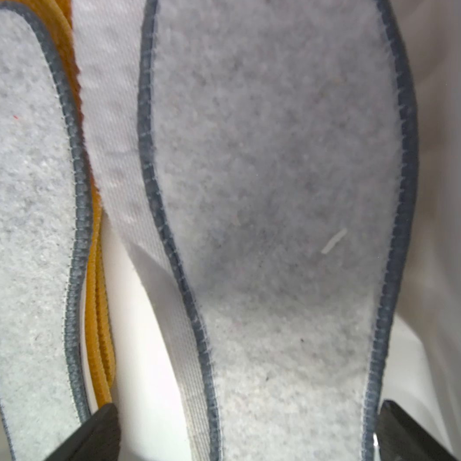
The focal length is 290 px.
[request] How far is the grey felt insole at pixel (278, 103) in front of your fingers, counting only the gripper's forward direction? Reply in plain English.
[reply] Approx. 3.1 centimeters.
[request] Distance and direction, both horizontal and vertical, from the gripper's aim to the grey felt insole at pixel (278, 103)? Reply in plain English.
[reply] Shift it 0.9 centimeters to the right and 8.6 centimeters up.
